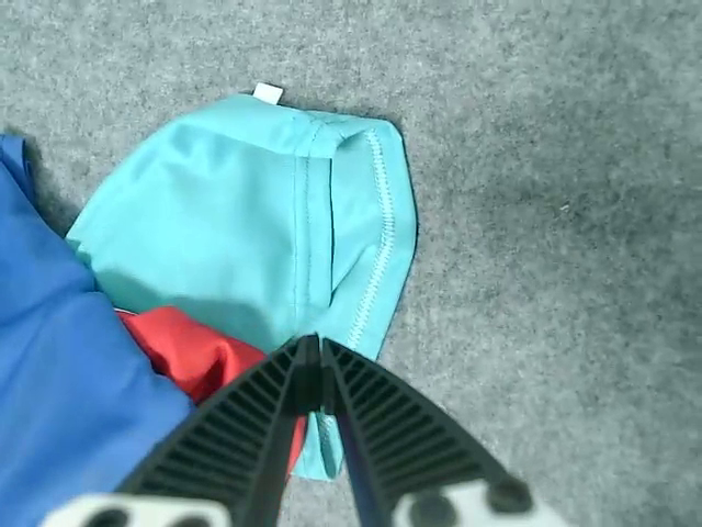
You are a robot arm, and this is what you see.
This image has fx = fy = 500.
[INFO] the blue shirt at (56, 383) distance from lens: 7.6 in
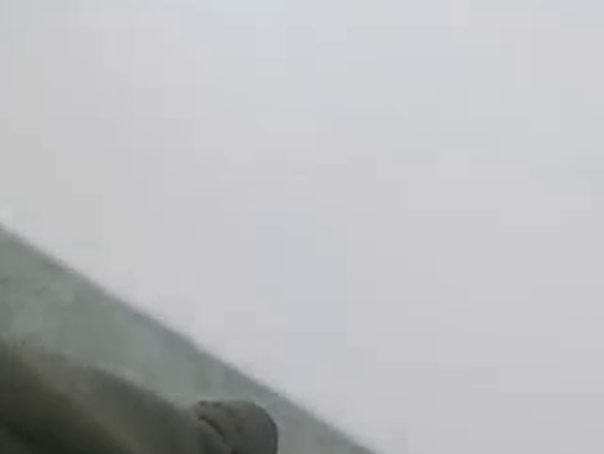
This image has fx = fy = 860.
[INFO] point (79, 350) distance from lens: 18.7 in
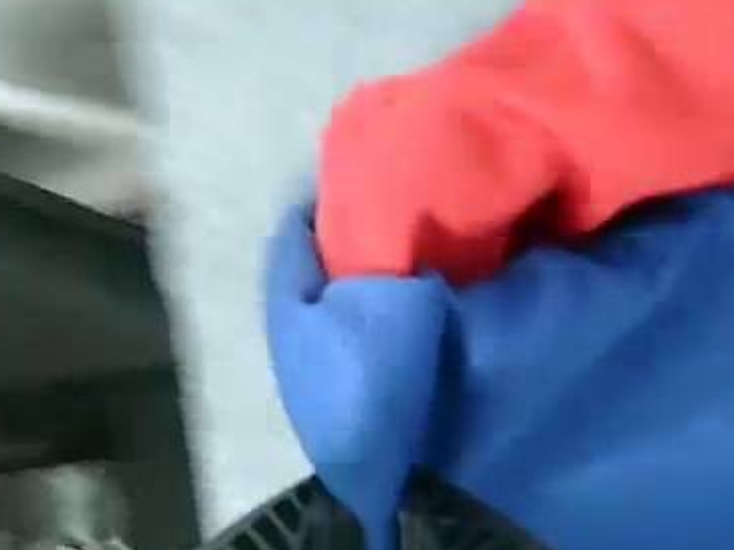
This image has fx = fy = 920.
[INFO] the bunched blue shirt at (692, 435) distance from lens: 5.5 in
